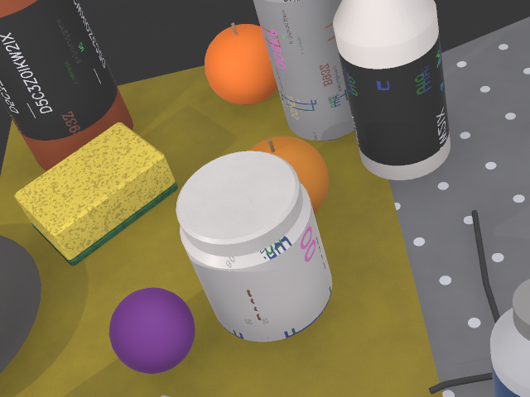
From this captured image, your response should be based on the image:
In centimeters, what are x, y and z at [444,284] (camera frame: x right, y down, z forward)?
(11.5, 5.5, 55.3)

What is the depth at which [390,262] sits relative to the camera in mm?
573

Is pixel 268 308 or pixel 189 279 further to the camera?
pixel 189 279

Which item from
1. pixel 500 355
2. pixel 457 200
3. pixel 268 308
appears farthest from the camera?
pixel 457 200

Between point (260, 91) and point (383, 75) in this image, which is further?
point (260, 91)

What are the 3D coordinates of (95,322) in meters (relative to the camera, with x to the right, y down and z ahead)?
(-0.117, 0.085, 0.596)

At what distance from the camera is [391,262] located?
57.3 cm

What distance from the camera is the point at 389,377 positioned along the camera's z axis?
1.686 feet

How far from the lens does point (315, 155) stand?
59.0cm

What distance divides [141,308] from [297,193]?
0.394ft

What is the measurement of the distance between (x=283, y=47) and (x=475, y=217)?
0.176 meters

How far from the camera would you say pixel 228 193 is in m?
0.506

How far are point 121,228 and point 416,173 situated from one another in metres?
0.223

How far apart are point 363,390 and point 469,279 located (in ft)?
0.337

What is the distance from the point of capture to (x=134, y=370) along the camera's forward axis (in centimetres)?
56.0

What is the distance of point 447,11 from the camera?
1.914 meters

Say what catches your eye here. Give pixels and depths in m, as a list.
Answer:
- ball (151, 330): 0.518 m
- sponge (97, 192): 0.630 m

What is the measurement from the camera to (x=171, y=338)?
522 mm
